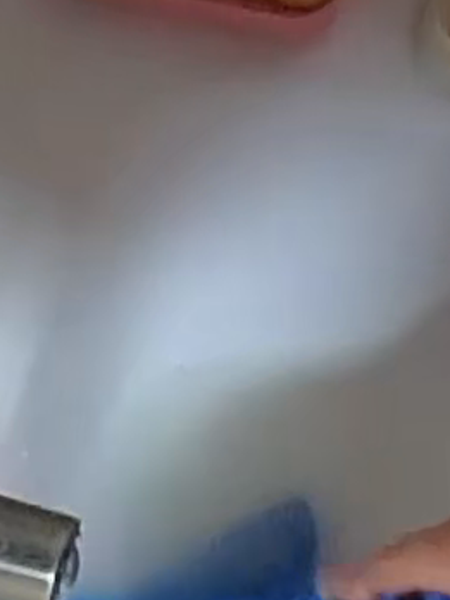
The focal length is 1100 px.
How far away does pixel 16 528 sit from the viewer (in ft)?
0.971

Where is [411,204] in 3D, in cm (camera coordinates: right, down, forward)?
(8.8, -4.5, 51.8)

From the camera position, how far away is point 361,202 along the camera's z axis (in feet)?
1.702

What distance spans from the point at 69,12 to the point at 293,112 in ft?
0.349

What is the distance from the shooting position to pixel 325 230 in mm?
526

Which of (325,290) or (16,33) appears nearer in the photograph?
(16,33)

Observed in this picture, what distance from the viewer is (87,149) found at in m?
0.492

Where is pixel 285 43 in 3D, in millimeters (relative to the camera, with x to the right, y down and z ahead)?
(27, -112, 482)

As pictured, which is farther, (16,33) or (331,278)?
(331,278)

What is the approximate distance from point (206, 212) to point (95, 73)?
8.3cm

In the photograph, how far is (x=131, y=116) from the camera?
0.488 meters

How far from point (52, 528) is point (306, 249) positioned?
263mm

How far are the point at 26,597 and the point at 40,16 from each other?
0.892 ft

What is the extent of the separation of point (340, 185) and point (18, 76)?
0.503ft

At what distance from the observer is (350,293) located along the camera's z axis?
539 millimetres

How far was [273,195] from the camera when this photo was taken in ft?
1.695

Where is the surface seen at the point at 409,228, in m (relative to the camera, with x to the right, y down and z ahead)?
(0.088, -0.034, 0.524)

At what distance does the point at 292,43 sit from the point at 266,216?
0.083 m

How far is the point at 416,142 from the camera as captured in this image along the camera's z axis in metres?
0.501

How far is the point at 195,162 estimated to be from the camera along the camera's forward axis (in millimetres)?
505
